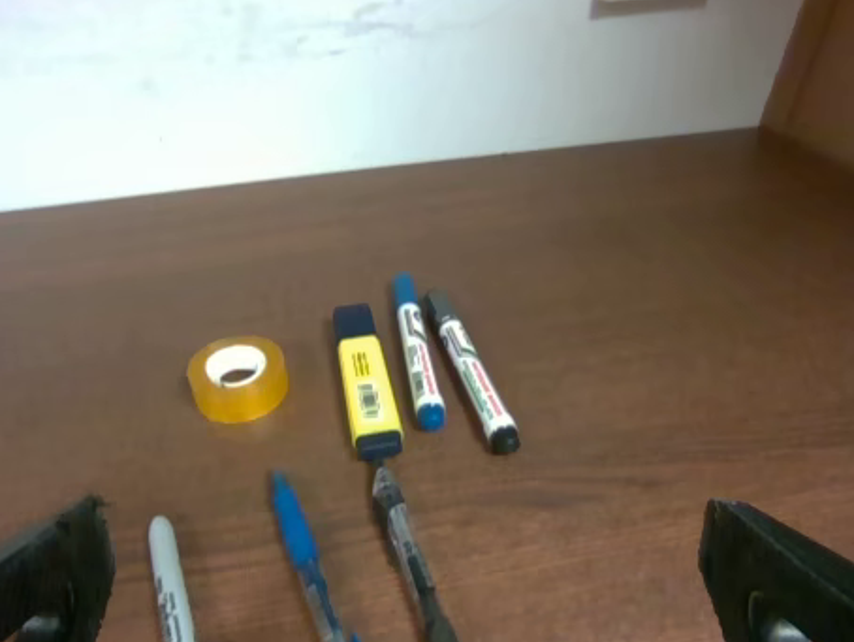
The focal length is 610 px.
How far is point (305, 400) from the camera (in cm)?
34.8
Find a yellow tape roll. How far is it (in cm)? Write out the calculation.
Location: (236, 368)
Edges: (193, 389), (284, 371)
Span in pixels = sqrt((284 - 193)**2 + (389 - 371)**2) = 93 px
Physical span ~ 5.0 cm
Distance from the camera = focal length * physical span / span in pixels = 610 * 5.0 / 93 = 32.8 cm
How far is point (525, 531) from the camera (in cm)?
27.4
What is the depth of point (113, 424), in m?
0.34
